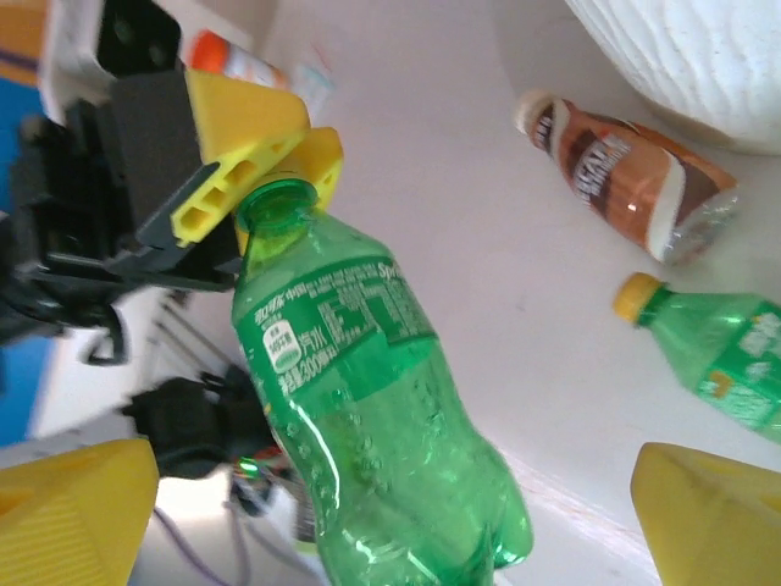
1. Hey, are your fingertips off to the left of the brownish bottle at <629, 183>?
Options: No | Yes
Yes
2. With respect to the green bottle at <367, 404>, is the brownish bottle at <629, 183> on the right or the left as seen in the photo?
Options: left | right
right
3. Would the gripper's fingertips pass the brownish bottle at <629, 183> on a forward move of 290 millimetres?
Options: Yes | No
Yes
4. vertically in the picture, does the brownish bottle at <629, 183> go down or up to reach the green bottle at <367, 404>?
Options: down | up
down
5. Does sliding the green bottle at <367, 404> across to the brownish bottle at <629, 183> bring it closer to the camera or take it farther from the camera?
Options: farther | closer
farther
